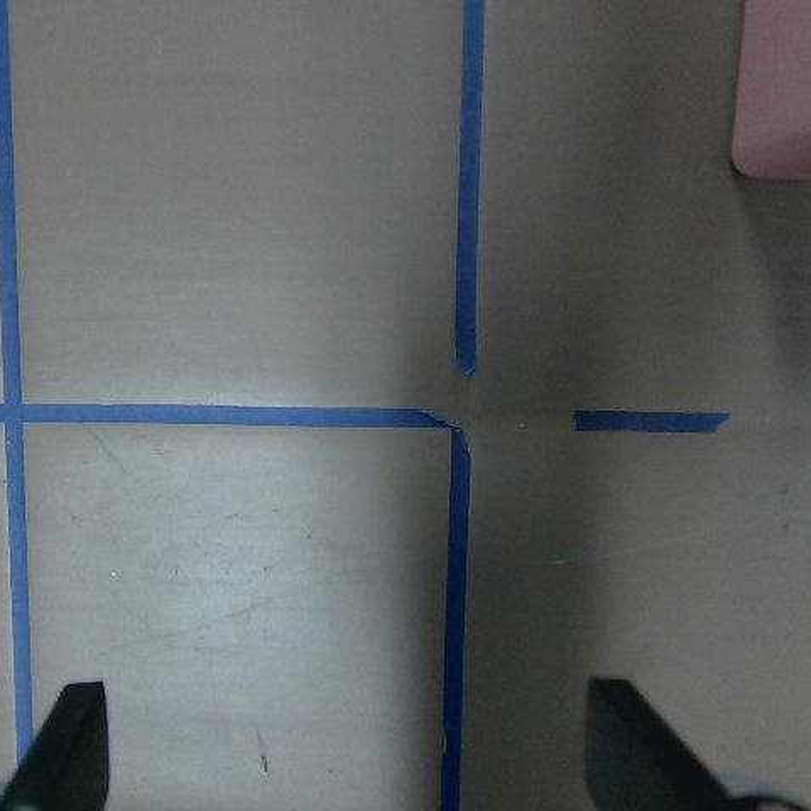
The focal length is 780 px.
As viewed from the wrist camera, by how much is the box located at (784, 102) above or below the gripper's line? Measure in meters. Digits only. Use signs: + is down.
-0.165
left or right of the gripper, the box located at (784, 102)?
right
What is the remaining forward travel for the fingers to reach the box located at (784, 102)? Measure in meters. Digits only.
0.183
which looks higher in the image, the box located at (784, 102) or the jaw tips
the box located at (784, 102)
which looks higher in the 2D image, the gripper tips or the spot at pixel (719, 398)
the spot at pixel (719, 398)
